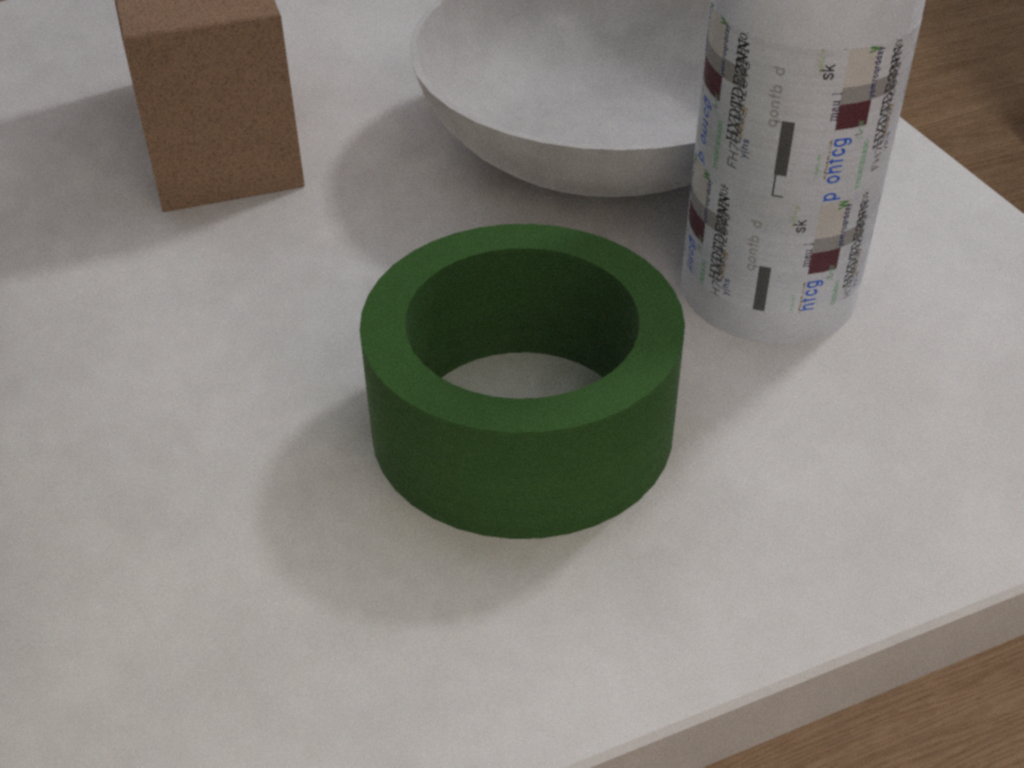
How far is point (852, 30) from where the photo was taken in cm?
38.9

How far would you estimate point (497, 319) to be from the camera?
460mm

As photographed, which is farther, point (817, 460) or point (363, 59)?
point (363, 59)

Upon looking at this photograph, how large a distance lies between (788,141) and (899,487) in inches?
4.73

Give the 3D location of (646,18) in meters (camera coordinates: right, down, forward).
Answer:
(0.065, -0.176, 0.610)

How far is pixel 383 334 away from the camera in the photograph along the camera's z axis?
1.332 feet

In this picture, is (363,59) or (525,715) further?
(363,59)

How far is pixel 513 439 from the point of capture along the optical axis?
0.38m

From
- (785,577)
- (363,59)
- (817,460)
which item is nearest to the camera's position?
(785,577)

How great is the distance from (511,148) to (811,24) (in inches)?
5.60

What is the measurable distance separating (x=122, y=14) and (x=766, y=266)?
0.882ft

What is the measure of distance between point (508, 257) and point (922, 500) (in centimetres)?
16.1

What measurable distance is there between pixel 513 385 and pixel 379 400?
0.07 m

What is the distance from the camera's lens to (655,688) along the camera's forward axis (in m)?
0.36

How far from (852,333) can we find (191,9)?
0.29 m

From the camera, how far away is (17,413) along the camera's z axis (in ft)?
1.48

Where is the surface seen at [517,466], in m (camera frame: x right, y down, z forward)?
(0.002, 0.025, 0.383)

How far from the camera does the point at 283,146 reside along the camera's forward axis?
0.54m

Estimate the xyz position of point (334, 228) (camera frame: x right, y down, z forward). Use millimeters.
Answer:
(-74, -65, 531)

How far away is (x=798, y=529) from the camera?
1.337 feet

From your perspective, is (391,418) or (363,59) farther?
(363,59)

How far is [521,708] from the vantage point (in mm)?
359

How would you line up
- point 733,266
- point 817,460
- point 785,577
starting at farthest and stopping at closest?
point 733,266
point 817,460
point 785,577
